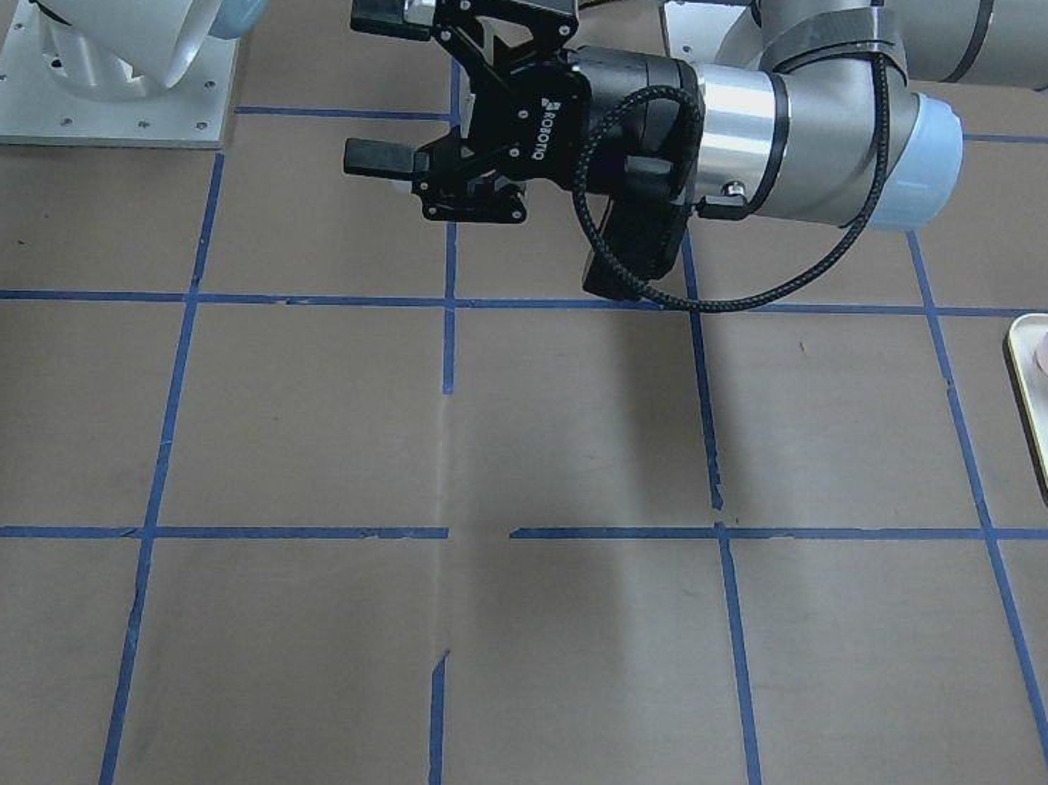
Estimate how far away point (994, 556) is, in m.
0.86
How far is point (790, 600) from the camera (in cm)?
83.6
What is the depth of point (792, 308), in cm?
98.4
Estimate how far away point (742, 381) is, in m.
0.94
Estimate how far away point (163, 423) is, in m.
0.89
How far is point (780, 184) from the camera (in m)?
0.52
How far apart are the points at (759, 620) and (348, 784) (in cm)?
35.3
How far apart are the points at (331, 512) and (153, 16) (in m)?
0.51
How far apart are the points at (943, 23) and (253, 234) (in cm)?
67.8
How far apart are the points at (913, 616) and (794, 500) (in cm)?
13.5
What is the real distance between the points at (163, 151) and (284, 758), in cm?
63.5
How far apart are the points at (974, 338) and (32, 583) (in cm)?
88.8
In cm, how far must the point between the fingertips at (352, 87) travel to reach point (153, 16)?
10.6
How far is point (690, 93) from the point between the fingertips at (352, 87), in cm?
17.3
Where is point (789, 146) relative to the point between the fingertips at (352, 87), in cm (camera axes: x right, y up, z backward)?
22.3, -3.0, 0.0
